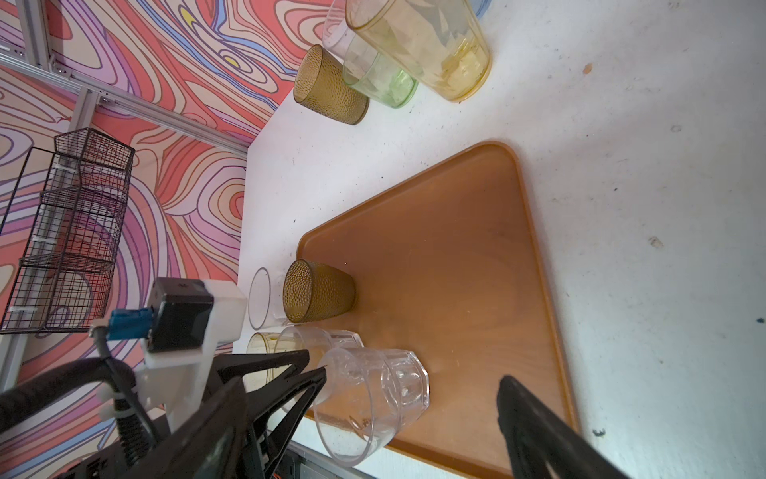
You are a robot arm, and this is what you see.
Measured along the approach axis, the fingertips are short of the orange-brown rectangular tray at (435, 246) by 19.2 cm.
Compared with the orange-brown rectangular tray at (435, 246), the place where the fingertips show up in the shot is lower.
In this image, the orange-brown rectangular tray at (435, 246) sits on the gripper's right.
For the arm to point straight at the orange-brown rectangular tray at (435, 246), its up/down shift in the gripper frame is 5.0 cm down.
